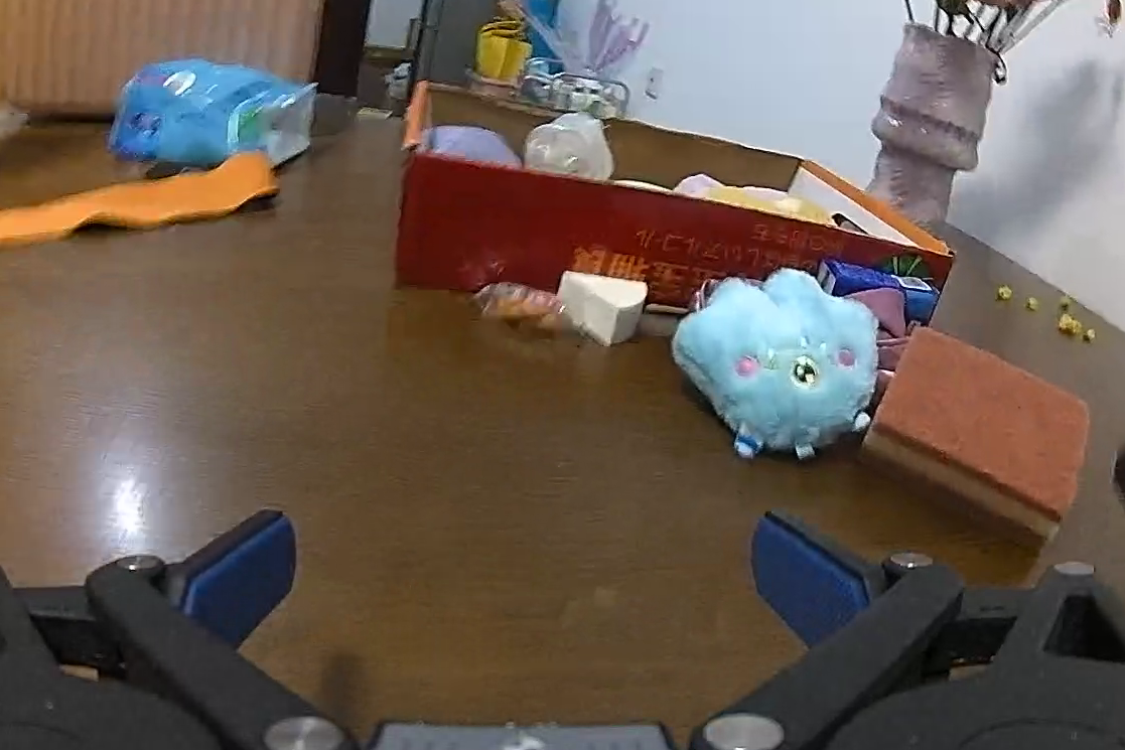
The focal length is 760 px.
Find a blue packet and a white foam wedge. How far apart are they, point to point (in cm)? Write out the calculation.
Blue packet: pixel (206, 116), depth ≈ 48.0 cm
White foam wedge: pixel (602, 303), depth ≈ 36.4 cm
Gap across the image ≈ 29.5 cm
Depth gap = 48.0 - 36.4 = 11.6 cm
Distance = √(gap across the image² + depth gap²) = √(29.5² + 11.6²) = 31.7 cm
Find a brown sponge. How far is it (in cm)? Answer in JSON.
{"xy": [984, 432], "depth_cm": 26.8}
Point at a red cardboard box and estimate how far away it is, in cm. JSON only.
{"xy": [609, 241], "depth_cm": 37.9}
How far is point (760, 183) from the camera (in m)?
0.606
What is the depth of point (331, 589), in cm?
19.1
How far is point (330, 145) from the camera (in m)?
0.613
